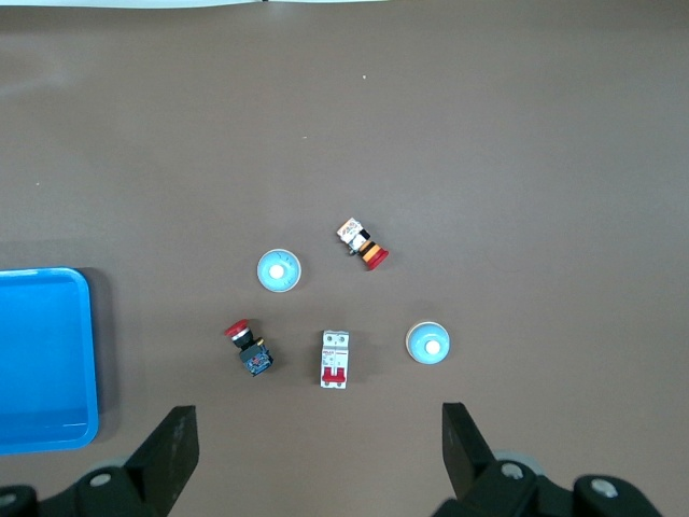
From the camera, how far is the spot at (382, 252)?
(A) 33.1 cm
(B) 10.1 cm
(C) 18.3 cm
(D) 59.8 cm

(D) 59.8 cm

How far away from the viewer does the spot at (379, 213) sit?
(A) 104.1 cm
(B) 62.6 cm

(B) 62.6 cm

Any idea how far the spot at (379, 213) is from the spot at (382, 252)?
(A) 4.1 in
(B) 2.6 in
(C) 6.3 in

(B) 2.6 in

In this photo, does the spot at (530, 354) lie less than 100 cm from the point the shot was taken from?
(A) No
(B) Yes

(B) Yes

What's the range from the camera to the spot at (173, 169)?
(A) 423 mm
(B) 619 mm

(B) 619 mm

